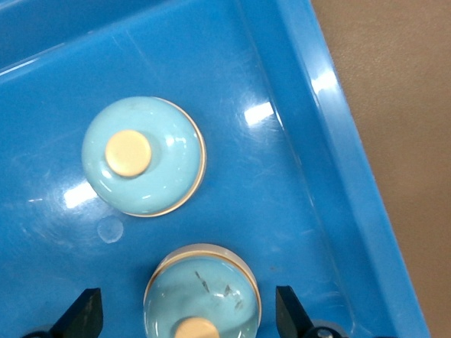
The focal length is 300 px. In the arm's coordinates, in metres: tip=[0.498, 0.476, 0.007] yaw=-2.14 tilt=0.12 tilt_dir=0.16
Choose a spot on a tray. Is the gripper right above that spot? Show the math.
Tray: pixel (287, 196)
Where the gripper would land: (188, 292)
Error right in the picture ~ 0.056 m
Error up in the picture ~ 0.051 m
Picture right, in the arm's axes = (cos(yaw), sin(yaw)) = (cos(-2.14), sin(-2.14)) = (-0.539, -0.842)
Picture up, in the arm's axes = (-sin(yaw), cos(yaw)) = (0.842, -0.539)
Move = error right * picture right + error up * picture up = 0.056 * (-0.539, -0.842) + 0.051 * (0.842, -0.539) = (0.013, -0.075) m
Goal = tip + move = (0.498, 0.476) + (0.013, -0.075) = (0.511, 0.401) m
Length of the move = sqrt(0.013**2 + (-0.075)**2) = 0.076 m
Lined up (within 0.02 m)? 0.076 >= 0.02, so no
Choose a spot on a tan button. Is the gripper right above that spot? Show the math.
Tan button: pixel (128, 152)
Where the gripper would land: (188, 292)
Error right in the picture ~ -0.020 m
Error up in the picture ~ 0.075 m
Picture right, in the arm's axes = (cos(yaw), sin(yaw)) = (cos(-2.14), sin(-2.14)) = (-0.539, -0.842)
Picture up, in the arm's axes = (-sin(yaw), cos(yaw)) = (0.842, -0.539)
Move = error right * picture right + error up * picture up = -0.020 * (-0.539, -0.842) + 0.075 * (0.842, -0.539) = (0.074, -0.024) m
Goal = tip + move = (0.498, 0.476) + (0.074, -0.024) = (0.572, 0.452) m
Length of the move = sqrt(0.074**2 + (-0.024)**2) = 0.078 m
Lined up (within 0.02 m)? 0.078 >= 0.02, so no
